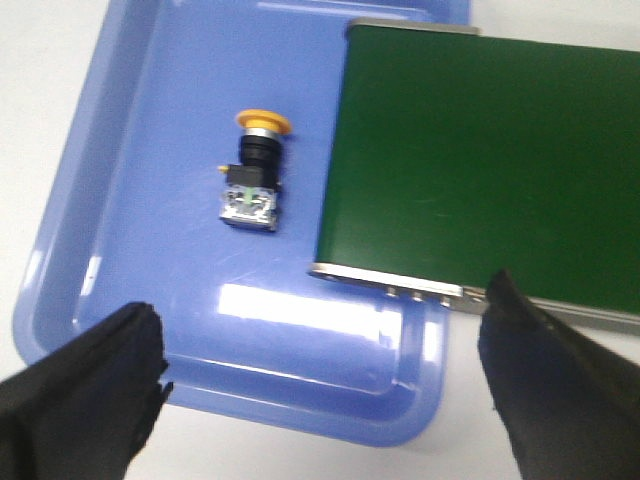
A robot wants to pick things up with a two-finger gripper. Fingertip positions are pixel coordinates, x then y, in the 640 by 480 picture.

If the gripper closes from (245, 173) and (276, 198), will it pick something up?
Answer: No

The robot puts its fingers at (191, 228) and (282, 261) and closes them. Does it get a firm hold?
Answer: No

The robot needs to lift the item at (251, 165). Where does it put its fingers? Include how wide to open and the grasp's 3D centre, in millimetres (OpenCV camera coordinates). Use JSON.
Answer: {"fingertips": [[211, 172], [299, 180]], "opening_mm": 62, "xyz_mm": [-45, -30, 338]}

